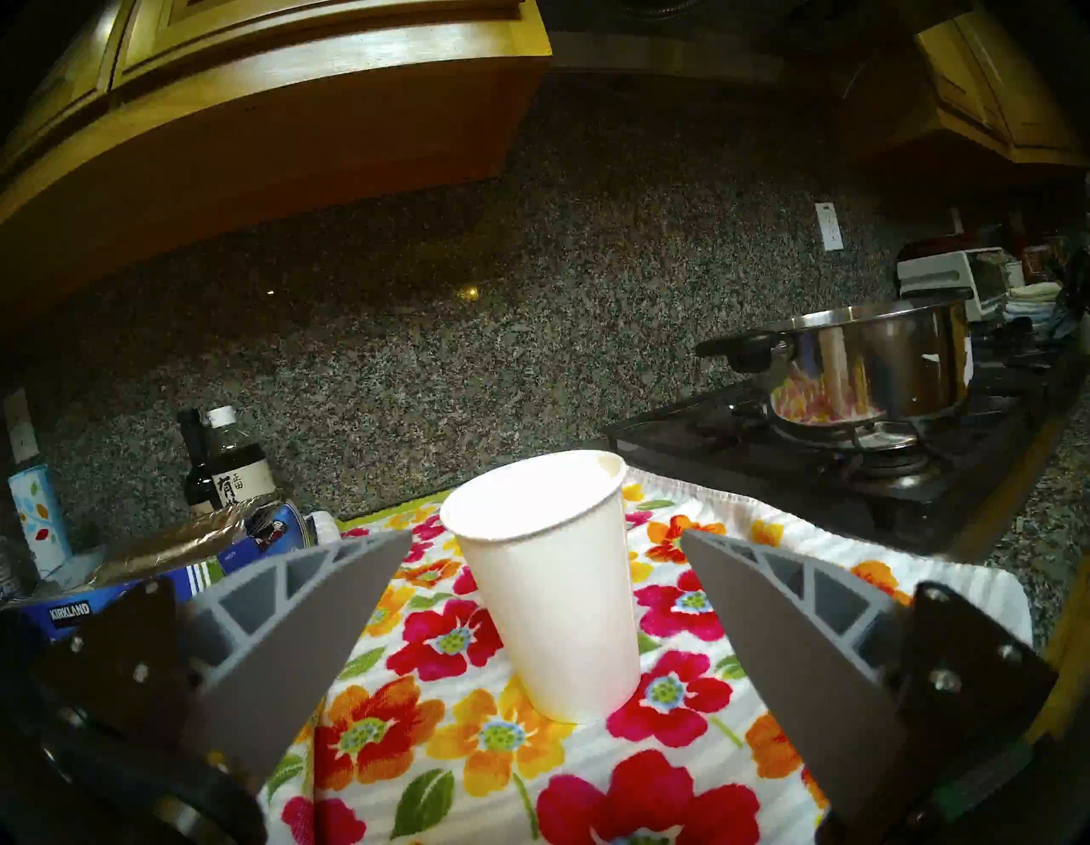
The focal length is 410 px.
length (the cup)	125 mm
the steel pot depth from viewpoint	276 mm
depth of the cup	151 mm
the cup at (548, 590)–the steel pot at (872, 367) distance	289 mm
